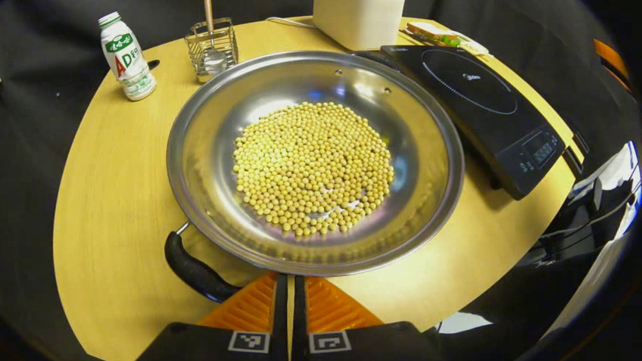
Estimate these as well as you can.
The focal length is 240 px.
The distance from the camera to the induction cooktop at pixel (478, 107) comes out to 11 inches.
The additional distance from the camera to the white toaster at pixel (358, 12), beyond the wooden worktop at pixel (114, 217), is 5 inches.
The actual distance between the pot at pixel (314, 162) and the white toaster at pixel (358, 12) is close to 14 inches.
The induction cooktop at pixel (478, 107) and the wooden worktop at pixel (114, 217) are 21 inches apart.
